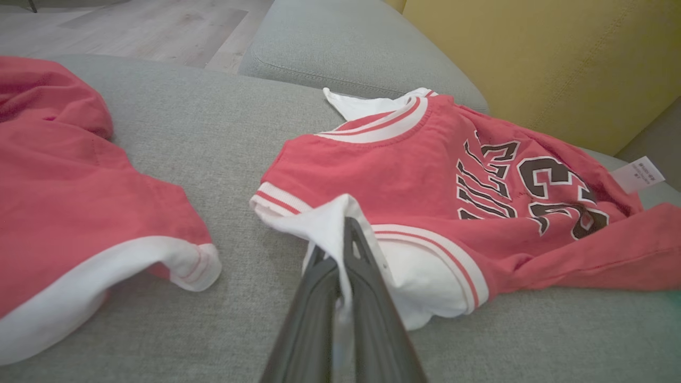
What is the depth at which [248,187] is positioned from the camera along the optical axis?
0.181 metres

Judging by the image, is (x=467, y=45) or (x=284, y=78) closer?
(x=284, y=78)

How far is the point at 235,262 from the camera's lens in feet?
0.469

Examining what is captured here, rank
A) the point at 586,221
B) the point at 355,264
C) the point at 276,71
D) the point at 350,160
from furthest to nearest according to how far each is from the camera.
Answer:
1. the point at 276,71
2. the point at 586,221
3. the point at 350,160
4. the point at 355,264

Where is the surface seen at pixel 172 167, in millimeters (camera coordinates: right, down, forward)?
(-117, -25, 178)

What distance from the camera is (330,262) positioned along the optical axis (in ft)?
0.264

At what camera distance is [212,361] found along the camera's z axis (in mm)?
113

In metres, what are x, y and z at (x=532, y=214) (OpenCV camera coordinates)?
(0.165, 0.010, 0.219)

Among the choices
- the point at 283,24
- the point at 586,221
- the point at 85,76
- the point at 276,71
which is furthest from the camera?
the point at 283,24

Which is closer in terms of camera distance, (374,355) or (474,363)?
(374,355)

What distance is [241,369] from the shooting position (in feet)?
0.373

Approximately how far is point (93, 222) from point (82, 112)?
104 millimetres

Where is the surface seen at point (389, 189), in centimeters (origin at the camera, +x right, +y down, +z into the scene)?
(3.4, -1.0, 18.4)

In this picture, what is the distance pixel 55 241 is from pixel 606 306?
1.069 ft

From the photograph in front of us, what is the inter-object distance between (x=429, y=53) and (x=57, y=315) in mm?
796

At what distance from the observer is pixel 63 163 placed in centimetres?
13.3

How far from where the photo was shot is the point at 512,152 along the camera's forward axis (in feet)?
0.869

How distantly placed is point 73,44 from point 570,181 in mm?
1666

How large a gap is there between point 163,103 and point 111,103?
0.041 m

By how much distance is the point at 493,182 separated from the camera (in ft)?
0.810

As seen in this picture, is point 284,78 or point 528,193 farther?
point 284,78

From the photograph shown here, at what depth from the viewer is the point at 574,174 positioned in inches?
8.89

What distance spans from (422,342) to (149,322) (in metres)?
0.135
